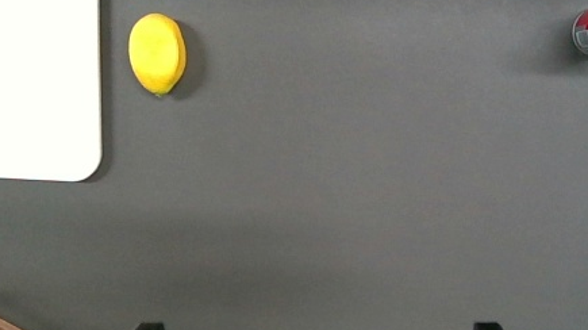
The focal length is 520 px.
Between saying the yellow lemon is on the photo's right and saying it is on the photo's left, which is accurate, the first or the second?
the second

Of the two upright gridlines in a rule-of-thirds overlay, which one, right or left, is more distant from the yellow lemon?
right

